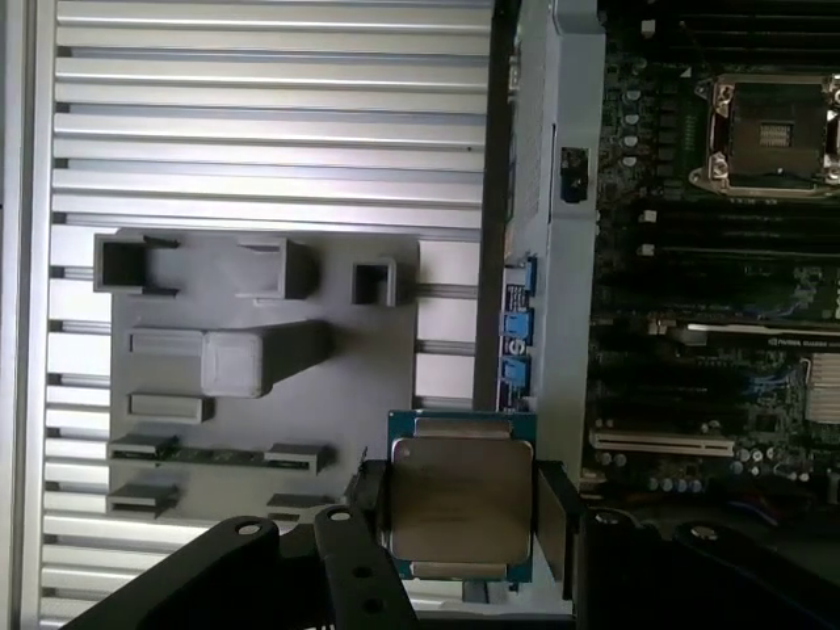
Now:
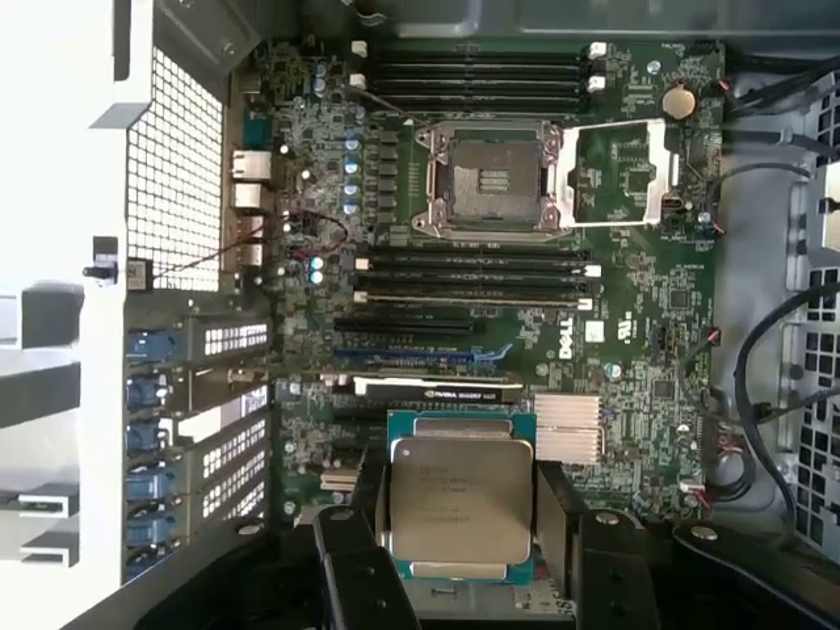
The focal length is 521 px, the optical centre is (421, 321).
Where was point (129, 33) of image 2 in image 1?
out of view
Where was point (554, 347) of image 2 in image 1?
[830, 306]
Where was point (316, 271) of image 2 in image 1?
hidden
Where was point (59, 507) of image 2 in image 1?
[305, 466]
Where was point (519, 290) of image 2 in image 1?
[797, 248]
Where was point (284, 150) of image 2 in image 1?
hidden
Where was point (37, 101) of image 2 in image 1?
[278, 49]
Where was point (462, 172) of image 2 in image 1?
[743, 126]
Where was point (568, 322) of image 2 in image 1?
out of view
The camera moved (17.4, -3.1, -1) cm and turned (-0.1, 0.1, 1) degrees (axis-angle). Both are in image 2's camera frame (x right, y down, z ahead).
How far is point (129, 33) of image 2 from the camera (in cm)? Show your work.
In image 1: out of view, so can't triangulate
Depth ≈ 20.8 cm
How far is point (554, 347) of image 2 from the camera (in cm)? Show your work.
In image 1: (830, 306)
Lens distortion: small
With the camera's turn undone = (830, 306) rotated by (0.1, -0.1, -1) degrees = (828, 298)
Disparity in x = 828 − 554 = 274 px
Pixels from centre = 828 − 421 = 407 px
Depth = (focal length × move right − pixels from centre × move ahead) / disparity = (521 × 17.4 − 407 × (-1)) / 274 = (9065.4 − (-407)) / 274 = 9472.4 / 274 = 34.6 cm
